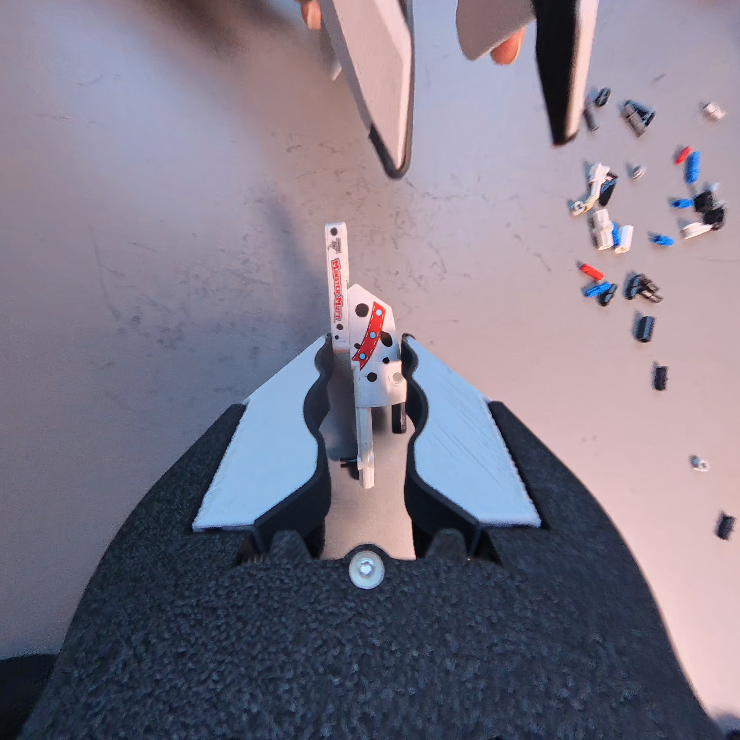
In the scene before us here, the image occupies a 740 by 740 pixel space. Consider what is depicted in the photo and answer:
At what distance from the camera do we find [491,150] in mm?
195

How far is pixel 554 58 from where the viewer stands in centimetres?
9.7

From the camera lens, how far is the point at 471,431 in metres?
0.084

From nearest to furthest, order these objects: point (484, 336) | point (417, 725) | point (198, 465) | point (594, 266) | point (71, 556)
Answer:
point (417, 725) < point (198, 465) < point (71, 556) < point (484, 336) < point (594, 266)

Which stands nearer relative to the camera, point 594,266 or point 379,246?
point 379,246

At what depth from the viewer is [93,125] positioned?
14.4cm

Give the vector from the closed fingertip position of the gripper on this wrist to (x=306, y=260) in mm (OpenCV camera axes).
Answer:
(-33, -42, 8)

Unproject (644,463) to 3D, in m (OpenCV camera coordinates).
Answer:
(0.173, 0.058, 0.195)

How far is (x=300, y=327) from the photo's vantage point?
156 millimetres

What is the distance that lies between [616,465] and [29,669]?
28.9cm

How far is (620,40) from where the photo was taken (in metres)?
0.231

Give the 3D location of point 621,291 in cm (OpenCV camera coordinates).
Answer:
(16.7, -5.2, 20.6)

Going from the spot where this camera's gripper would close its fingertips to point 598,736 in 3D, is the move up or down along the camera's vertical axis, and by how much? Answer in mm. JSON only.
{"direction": "down", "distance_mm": 58}

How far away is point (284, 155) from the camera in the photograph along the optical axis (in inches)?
6.45

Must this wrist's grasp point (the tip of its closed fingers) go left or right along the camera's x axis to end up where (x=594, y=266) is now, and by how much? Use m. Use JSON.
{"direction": "right", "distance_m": 0.147}

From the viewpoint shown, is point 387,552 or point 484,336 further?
point 484,336

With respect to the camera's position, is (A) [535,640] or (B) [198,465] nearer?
(A) [535,640]

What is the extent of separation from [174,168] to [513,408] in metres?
0.216

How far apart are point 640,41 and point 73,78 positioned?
1.227 feet

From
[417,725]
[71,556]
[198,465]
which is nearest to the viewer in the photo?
[417,725]

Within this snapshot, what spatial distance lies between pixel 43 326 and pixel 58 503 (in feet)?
0.241

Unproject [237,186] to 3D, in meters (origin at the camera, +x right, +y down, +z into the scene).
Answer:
(-0.067, -0.093, 0.156)

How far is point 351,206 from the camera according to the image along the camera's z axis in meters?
0.169

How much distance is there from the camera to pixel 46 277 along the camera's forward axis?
133mm

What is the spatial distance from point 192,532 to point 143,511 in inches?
0.50

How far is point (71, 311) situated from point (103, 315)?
1.2 centimetres

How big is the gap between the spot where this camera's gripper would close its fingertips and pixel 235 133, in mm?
127
